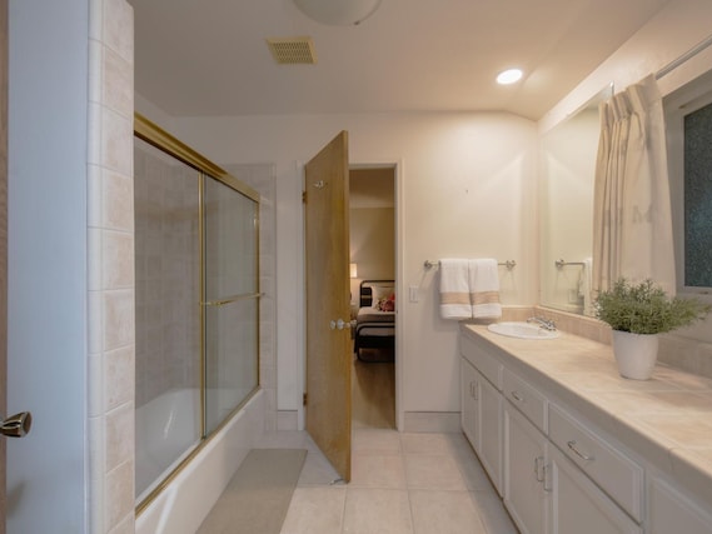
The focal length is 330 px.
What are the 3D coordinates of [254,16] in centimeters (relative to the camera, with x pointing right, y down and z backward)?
(-49, -120, -158)

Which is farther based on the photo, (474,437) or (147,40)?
(474,437)

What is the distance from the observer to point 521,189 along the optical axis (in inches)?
97.6

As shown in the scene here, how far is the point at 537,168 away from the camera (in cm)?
247

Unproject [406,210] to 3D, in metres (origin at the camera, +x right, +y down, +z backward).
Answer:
(0.38, -0.43, -2.49)

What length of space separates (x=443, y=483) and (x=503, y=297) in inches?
52.4

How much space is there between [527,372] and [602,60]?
1759 mm

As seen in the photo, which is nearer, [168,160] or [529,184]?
[168,160]

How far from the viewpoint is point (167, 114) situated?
2.50 metres

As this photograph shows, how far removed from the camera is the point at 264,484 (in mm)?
1872

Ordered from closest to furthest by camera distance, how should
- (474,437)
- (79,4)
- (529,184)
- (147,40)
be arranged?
(79,4), (147,40), (474,437), (529,184)

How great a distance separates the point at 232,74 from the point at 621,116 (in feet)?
7.00

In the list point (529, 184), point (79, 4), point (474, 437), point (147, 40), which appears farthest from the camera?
point (529, 184)

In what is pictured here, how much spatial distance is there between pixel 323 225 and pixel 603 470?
5.88 ft

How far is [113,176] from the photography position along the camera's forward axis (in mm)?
875

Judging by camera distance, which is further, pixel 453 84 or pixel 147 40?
pixel 453 84

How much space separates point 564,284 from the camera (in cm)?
219

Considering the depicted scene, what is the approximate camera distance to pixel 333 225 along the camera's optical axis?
6.76 feet

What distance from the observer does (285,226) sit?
100 inches

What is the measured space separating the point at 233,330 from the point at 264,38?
179cm

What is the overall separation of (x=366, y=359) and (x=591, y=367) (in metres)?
3.42

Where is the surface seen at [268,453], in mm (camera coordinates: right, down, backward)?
(-585, 1249, -2205)

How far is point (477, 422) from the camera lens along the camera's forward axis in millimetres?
2035
